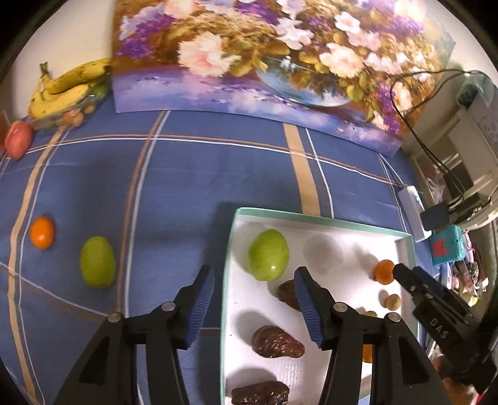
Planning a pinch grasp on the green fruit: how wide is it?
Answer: 1.5 in
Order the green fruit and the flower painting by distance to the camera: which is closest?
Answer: The green fruit
